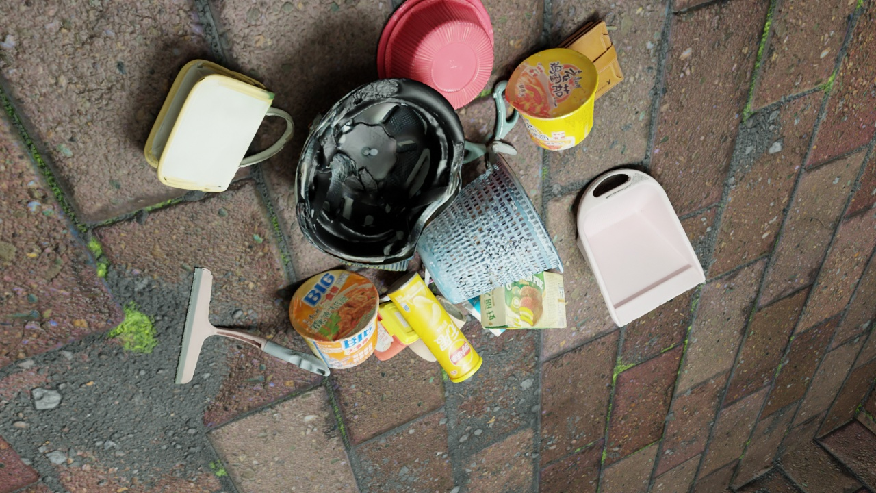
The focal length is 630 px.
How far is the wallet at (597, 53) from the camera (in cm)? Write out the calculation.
Edge pixels: (579, 29), (617, 84)
True size across the line of sight ≈ 11.3 cm
Size in the image = sqrt((617 - 579)^2 + (84 - 29)^2) = 67 px
Depth = focal length * true size / size in the image = 630 * 11.3 / 67 = 106.3 cm
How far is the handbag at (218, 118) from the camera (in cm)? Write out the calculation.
Edge pixels: (243, 74), (188, 190)
True size across the line of sight ≈ 17.4 cm
Size in the image = sqrt((243 - 188)^2 + (190 - 74)^2) = 128 px
Depth = focal length * true size / size in the image = 630 * 17.4 / 128 = 85.6 cm
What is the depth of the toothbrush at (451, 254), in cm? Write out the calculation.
Edge pixels: (420, 257), (493, 257)
True size across the line of sight ≈ 14.0 cm
Size in the image = 493 - 420 = 73 px
Depth = focal length * true size / size in the image = 630 * 14.0 / 73 = 120.8 cm
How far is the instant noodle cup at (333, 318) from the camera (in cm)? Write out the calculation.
Edge pixels: (333, 269), (333, 368)
True size across the line of sight ≈ 17.1 cm
Size in the image = 368 - 269 = 99 px
Depth = focal length * true size / size in the image = 630 * 17.1 / 99 = 108.8 cm
